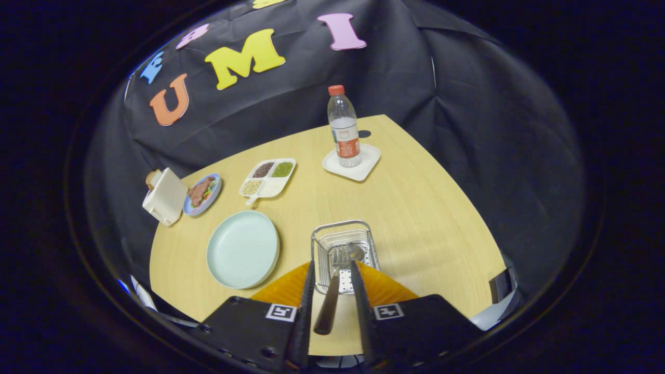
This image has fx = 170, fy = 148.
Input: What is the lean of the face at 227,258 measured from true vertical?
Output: about 85 degrees
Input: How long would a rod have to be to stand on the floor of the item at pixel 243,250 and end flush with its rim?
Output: about 0.8 in
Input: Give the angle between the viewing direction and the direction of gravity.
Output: about 44 degrees
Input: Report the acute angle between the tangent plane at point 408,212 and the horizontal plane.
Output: about 0 degrees
